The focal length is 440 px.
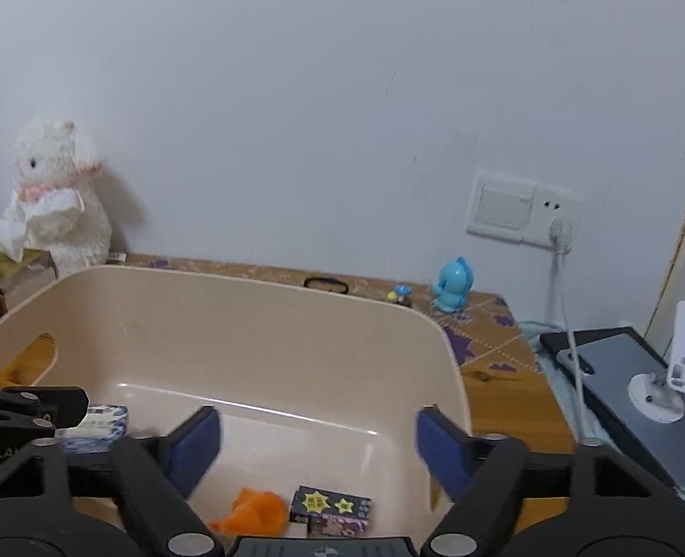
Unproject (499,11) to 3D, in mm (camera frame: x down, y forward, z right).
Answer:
(-353, 484, 208)

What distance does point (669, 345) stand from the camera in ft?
2.16

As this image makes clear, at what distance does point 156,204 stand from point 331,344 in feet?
1.35

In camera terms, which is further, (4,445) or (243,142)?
(243,142)

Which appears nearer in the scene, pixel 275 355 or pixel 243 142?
pixel 275 355

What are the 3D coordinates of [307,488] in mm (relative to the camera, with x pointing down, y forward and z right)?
(140, 275, -23)

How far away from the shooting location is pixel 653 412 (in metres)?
0.47

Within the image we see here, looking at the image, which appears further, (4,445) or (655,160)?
(655,160)

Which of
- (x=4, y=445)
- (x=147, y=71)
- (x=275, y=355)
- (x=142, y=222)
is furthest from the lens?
(x=142, y=222)

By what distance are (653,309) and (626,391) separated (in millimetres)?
250

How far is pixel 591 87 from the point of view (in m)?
0.52

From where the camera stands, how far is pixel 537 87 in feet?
1.72

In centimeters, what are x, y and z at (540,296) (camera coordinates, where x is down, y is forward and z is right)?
(2.4, 65.8, 31.2)

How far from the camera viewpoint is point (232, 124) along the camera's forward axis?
22.11 inches

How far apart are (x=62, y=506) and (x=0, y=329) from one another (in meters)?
0.26

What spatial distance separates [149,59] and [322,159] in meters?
0.28

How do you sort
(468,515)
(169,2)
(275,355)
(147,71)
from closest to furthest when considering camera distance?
(468,515) < (275,355) < (169,2) < (147,71)

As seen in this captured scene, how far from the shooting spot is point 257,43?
20.20 inches

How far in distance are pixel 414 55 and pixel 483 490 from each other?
21.89 inches

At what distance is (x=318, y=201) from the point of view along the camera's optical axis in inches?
23.88

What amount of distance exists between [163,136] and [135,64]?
0.379 feet

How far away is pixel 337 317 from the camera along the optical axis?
0.33 meters

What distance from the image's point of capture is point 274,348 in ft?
1.13
